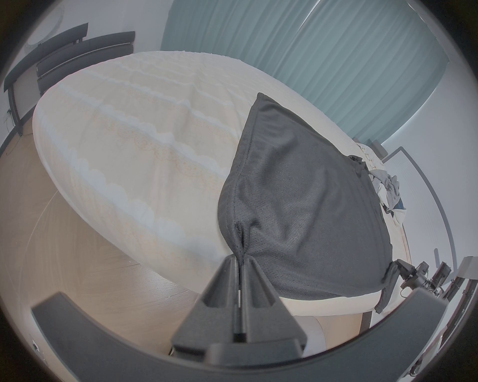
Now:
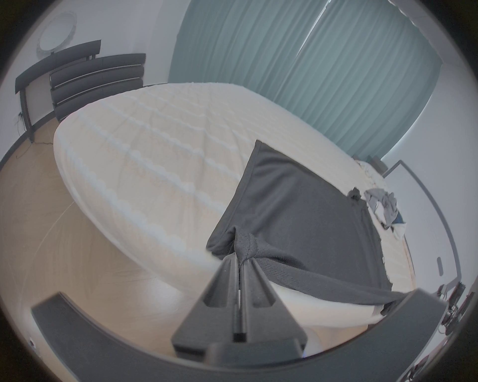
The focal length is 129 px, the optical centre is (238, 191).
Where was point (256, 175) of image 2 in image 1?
[258, 133]
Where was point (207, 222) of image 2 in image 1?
[187, 181]
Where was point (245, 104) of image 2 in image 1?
[242, 72]
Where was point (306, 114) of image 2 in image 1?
[305, 91]
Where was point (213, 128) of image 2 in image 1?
[204, 86]
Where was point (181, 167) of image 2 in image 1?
[159, 117]
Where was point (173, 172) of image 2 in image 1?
[148, 122]
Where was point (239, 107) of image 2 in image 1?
[235, 74]
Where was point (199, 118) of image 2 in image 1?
[188, 77]
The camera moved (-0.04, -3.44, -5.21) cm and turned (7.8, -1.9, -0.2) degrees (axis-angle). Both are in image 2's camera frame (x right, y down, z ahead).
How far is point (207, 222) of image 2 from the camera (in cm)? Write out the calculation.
In image 1: (187, 181)
Lens distortion: small
Without the rotation = (187, 181) rotated by (-7.8, 1.9, 0.2) degrees = (192, 198)
Shift in y = 198 − 222 = -24 px
Pixels from centre = 198 − 191 = 7 px
Depth = (focal length × move down − pixels from centre × move ahead) / shift = (129 × (-3.44) − 7 × (-5.21)) / (-24) = (-443.76 − (-36.47)) / (-24) = -407.29 / (-24) = 17.0 cm
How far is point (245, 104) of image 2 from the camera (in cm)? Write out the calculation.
In image 1: (242, 72)
Lens distortion: too large to triangulate
Depth by eye ≈ 60.0 cm
